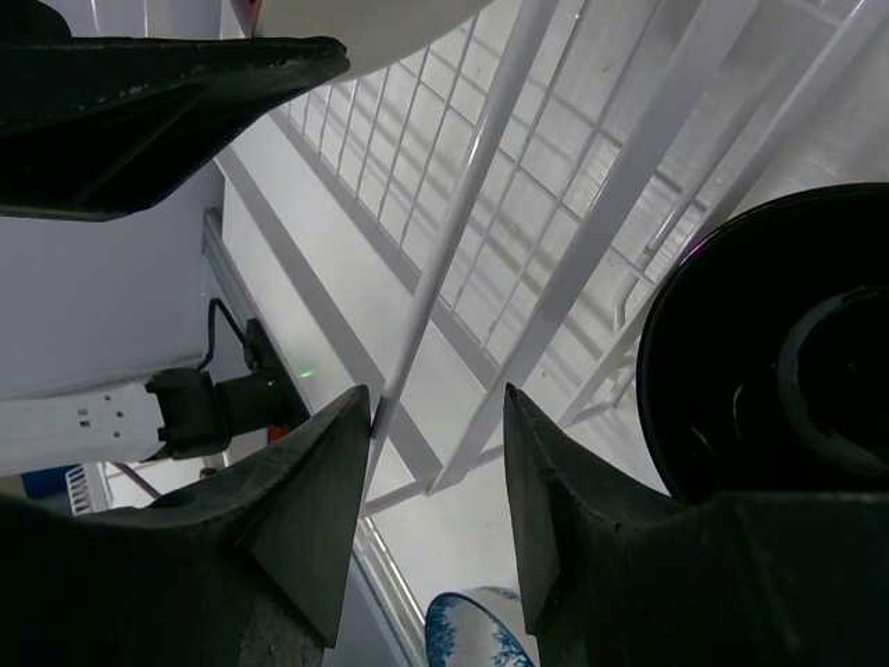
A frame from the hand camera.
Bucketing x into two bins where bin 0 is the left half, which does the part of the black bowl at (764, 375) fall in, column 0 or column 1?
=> Column 1
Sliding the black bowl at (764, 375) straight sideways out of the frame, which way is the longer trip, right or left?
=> Left
